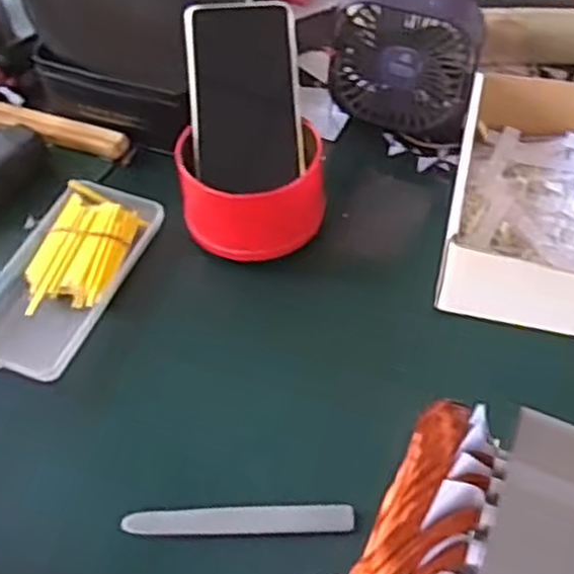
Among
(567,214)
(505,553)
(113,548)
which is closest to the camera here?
(505,553)

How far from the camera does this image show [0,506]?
481mm

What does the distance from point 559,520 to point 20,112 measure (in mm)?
539

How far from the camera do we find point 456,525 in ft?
0.90

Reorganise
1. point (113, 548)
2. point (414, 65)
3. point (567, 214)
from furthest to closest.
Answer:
point (414, 65) > point (567, 214) > point (113, 548)

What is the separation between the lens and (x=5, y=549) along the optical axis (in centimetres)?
46.9

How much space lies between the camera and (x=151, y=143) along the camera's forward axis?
0.62m

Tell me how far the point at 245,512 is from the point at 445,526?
22.8 cm

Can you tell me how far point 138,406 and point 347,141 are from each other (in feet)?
0.92

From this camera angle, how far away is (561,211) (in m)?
0.53

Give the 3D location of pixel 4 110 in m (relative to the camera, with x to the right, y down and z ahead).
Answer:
(-0.229, -0.144, 0.631)

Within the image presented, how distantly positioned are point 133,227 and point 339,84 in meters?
0.21

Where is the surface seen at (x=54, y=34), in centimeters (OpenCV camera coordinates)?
(-18.5, -20.1, 61.1)

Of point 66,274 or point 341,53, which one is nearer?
point 66,274

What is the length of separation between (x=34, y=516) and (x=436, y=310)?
0.29m

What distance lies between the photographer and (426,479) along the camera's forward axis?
27.9cm

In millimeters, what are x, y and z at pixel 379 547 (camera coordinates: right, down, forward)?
(32, 89, 272)

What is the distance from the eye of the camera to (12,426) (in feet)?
1.66

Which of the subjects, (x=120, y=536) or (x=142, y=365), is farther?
(x=142, y=365)

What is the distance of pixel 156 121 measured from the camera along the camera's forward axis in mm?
619

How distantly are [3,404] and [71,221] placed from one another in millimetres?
135

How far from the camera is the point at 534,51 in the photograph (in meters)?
0.65

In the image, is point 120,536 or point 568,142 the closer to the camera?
point 120,536
